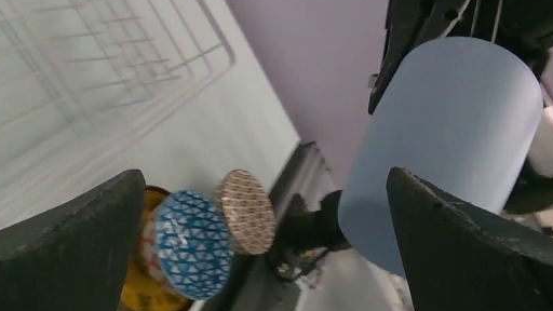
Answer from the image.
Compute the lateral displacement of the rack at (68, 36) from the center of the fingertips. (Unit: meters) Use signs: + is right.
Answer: -0.231
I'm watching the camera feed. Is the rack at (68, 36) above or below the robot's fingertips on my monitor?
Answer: above
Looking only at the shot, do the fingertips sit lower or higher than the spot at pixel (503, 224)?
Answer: higher
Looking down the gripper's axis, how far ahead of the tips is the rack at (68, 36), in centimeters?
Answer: 31.3
